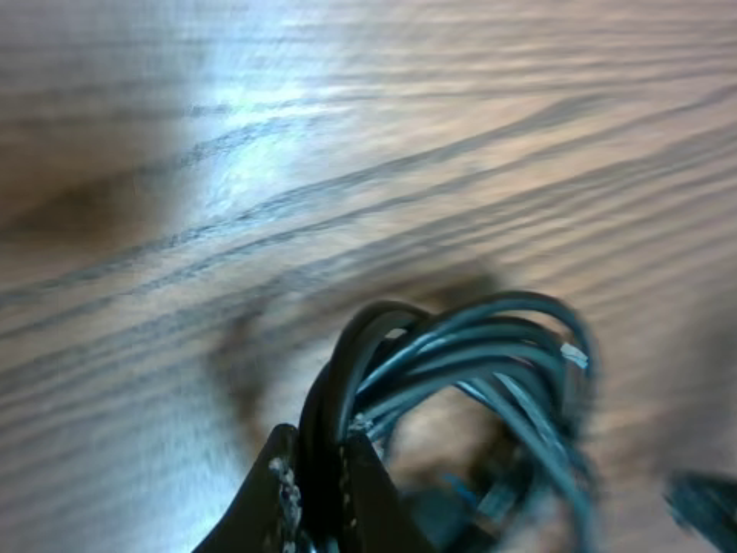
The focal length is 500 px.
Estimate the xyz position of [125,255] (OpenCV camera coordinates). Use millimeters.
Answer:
(-60, -5, 118)

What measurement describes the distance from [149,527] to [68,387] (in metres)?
0.049

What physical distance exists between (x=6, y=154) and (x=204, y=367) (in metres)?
0.069

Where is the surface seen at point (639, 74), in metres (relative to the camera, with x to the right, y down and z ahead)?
(0.089, -0.067, 0.170)

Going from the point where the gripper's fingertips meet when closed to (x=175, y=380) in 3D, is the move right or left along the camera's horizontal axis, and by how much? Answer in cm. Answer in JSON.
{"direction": "left", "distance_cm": 4.4}

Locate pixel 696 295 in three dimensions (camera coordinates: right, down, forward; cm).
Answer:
(13.1, 0.8, 20.9)

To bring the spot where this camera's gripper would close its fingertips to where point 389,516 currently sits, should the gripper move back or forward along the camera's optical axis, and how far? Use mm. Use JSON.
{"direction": "back", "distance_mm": 33}

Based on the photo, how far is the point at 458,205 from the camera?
15.4cm

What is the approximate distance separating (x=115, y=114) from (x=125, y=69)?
0.033ft

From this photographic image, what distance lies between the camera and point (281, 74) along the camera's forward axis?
0.124 meters

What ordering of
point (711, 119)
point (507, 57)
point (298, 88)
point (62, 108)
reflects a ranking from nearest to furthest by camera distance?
1. point (62, 108)
2. point (298, 88)
3. point (507, 57)
4. point (711, 119)

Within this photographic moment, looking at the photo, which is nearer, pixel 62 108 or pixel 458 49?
pixel 62 108

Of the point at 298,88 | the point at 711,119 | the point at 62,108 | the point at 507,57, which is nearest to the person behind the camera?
the point at 62,108

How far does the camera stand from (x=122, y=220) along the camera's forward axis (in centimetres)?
11.6

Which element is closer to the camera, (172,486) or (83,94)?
(83,94)

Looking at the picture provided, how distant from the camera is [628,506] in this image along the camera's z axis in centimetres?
22.5

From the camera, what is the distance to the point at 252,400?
0.462 ft

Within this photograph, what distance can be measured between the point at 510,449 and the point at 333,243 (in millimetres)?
106

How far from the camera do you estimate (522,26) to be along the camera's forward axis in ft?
0.488

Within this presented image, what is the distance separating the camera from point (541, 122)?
15.9 cm

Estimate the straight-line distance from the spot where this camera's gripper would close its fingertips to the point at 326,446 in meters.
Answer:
0.004

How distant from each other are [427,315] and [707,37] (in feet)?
0.452

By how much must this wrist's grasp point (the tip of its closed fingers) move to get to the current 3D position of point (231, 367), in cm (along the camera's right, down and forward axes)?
(-3.0, -0.9, 4.1)

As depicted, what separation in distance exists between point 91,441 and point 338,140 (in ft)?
0.338

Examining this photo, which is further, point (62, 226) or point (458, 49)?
point (458, 49)

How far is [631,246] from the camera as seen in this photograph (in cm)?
18.8

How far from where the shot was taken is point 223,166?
12.3 centimetres
